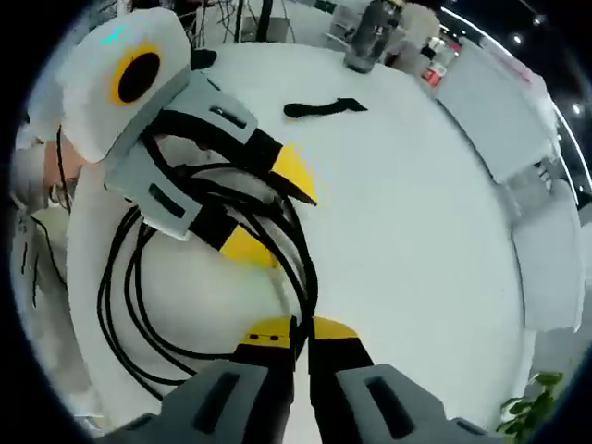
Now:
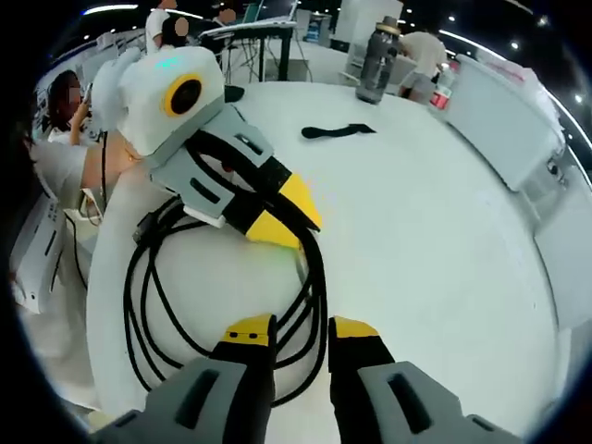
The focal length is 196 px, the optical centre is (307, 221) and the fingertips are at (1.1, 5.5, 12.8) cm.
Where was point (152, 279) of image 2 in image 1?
[132, 291]
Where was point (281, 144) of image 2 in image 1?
[265, 118]
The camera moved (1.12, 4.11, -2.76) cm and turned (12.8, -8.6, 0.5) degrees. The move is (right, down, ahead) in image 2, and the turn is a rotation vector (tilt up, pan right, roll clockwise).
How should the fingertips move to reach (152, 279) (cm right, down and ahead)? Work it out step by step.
Match in image 1: (132, 291)
Lens distortion: too large to triangulate
Depth by eye ≈ 11.7 cm
Right of the camera ≈ -12.5 cm
Down from the camera ≈ 4.7 cm
Offset = (right, down, depth) − fingertips = (-12.5, 4.7, 11.7) − (1.1, 5.5, 12.8) = (-13.6, -0.8, -1.1) cm
Would the fingertips close on that exact spot? no
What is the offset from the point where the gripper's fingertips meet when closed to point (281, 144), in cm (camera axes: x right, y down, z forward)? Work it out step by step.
Match in image 1: (265, 118)
Lens distortion: too large to triangulate
Depth by eye ≈ 23.5 cm
Right of the camera ≈ -3.3 cm
Down from the camera ≈ -9.9 cm
Offset = (right, down, depth) − fingertips = (-3.3, -9.9, 23.5) − (1.1, 5.5, 12.8) = (-4.4, -15.4, 10.7) cm
Would the fingertips close on that exact spot? no
